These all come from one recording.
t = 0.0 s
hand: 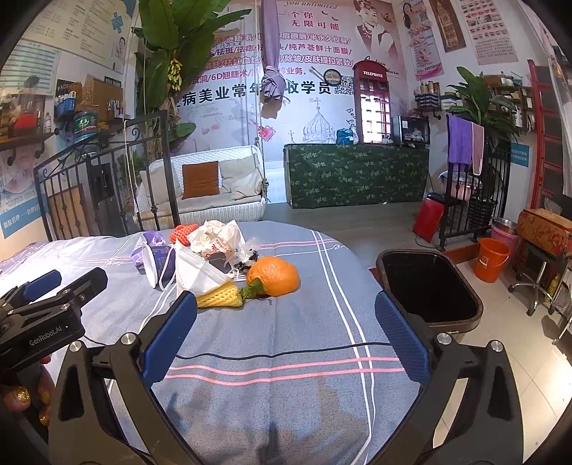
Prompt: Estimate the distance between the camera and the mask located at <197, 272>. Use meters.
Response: 0.30 m

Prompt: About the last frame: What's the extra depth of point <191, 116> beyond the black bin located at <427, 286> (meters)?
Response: 1.87 m

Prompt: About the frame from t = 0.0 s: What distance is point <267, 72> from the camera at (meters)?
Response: 2.04 m

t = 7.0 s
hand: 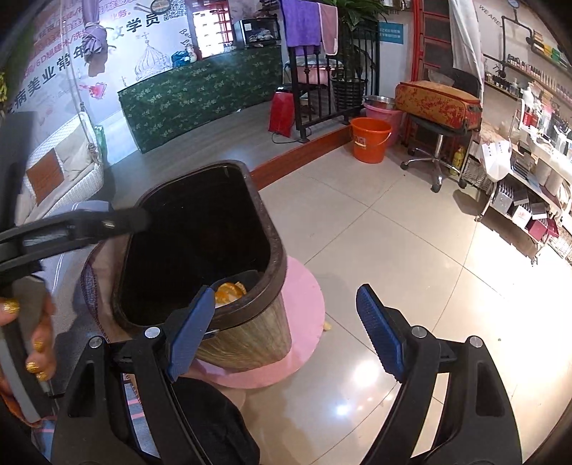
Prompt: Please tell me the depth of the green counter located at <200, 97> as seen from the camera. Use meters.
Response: 1.87 m

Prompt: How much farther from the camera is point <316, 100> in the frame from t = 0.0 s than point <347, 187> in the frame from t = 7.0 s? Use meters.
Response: 1.26 m

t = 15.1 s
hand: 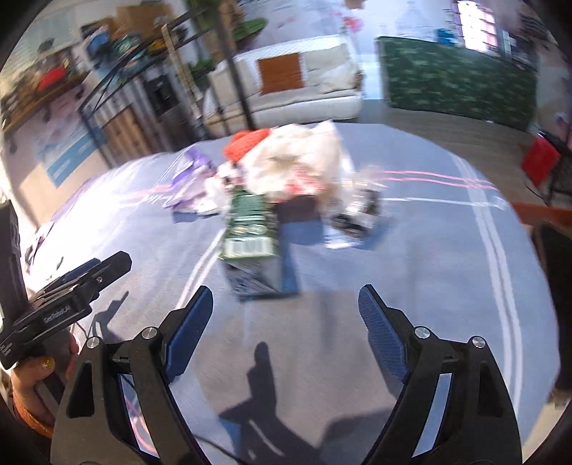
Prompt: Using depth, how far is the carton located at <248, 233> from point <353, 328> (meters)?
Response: 0.11 m

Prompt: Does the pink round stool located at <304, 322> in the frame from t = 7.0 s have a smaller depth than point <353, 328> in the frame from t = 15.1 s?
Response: nope

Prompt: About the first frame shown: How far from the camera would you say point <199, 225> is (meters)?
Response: 1.56 m

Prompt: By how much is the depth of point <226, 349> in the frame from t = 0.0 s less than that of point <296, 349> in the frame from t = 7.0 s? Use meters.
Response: 0.19 m

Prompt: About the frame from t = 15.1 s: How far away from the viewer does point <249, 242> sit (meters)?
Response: 0.17 m

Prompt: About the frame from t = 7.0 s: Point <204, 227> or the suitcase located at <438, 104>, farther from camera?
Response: the suitcase located at <438, 104>

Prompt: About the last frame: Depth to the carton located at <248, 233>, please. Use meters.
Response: 0.17 m

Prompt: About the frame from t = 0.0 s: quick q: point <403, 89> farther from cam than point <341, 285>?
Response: yep

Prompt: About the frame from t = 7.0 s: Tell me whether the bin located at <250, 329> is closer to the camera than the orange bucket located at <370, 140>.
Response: yep

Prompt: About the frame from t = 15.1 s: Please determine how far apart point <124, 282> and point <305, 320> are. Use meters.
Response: 0.26 m

